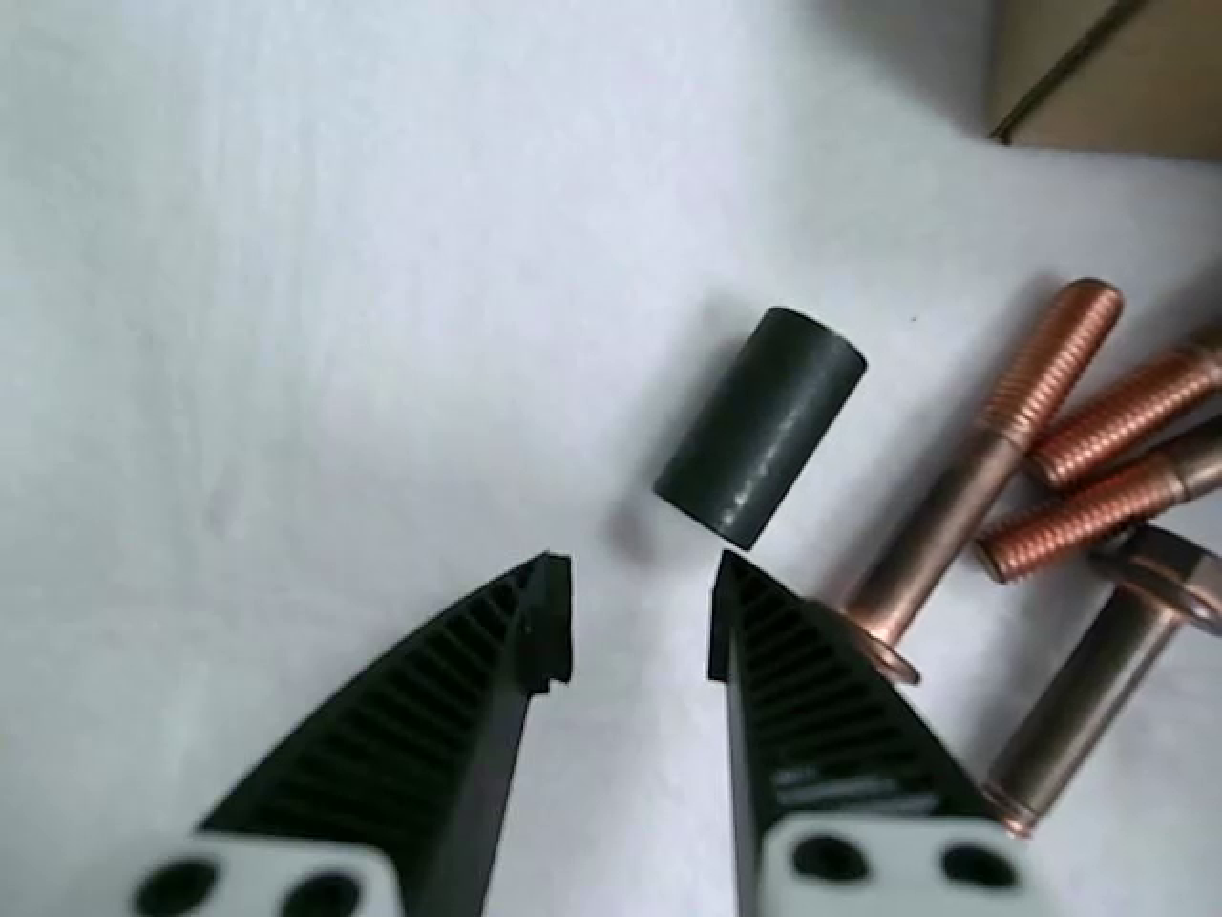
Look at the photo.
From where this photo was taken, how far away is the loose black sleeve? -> 13.0 cm
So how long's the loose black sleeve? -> 3.5 cm
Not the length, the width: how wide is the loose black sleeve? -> 1.8 cm
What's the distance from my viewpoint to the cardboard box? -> 11.7 cm
